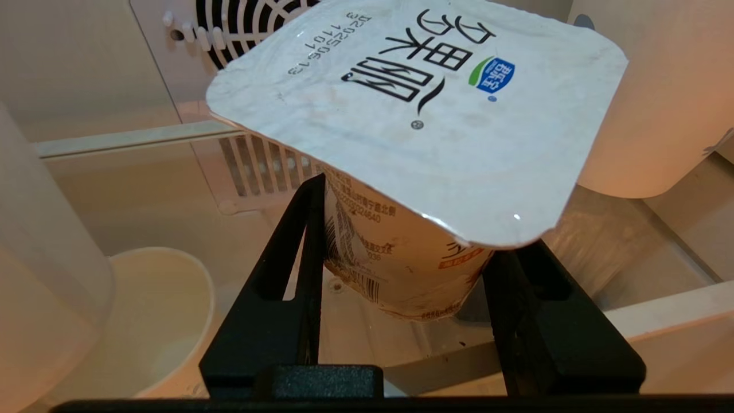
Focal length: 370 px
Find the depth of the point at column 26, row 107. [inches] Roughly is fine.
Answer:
Roughly 11 in.
